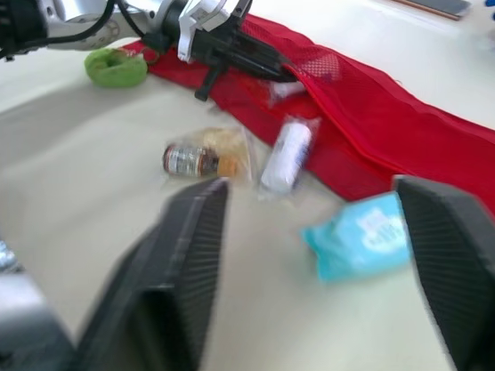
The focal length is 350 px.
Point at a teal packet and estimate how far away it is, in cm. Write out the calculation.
Pixel: (364, 242)
Opposite edges: (347, 206), (368, 276)
Span in the image = √((368 − 347)² + (276 − 206)²) = 73 px
True span ≈ 4.8 cm
Depth = focal length × true span / span in the image = 350 × 4.8 / 73 = 23.0 cm
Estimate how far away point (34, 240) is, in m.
0.247
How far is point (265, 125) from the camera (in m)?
0.331
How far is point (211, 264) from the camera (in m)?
0.077
